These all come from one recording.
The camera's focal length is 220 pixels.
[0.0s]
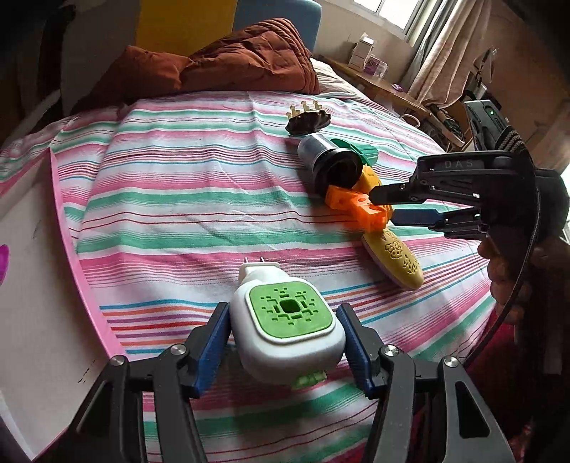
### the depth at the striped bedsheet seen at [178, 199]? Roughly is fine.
172 millimetres

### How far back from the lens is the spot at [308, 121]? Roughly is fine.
243 millimetres

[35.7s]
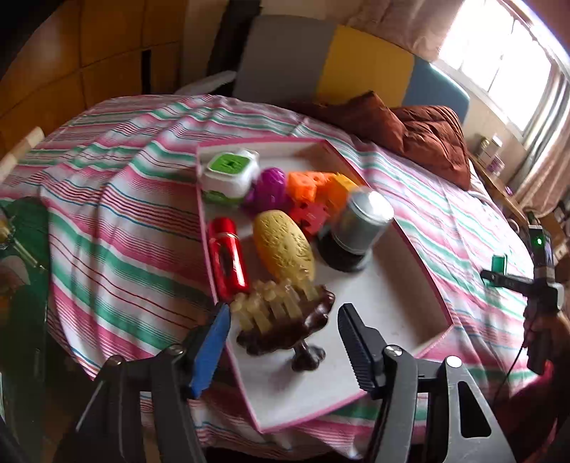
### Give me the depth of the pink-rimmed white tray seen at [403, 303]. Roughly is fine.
188 millimetres

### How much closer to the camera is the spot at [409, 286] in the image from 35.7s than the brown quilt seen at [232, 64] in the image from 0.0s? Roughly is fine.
78 millimetres

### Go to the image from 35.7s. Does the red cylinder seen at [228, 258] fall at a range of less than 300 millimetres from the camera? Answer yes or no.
Yes

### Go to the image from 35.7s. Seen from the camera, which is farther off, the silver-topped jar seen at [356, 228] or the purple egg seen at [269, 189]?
The purple egg

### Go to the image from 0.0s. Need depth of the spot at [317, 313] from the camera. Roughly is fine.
94 millimetres

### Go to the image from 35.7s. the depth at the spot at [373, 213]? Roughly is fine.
157 millimetres

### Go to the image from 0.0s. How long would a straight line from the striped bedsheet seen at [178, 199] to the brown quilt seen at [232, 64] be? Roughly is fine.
302 millimetres

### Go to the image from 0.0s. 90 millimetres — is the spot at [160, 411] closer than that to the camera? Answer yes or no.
Yes

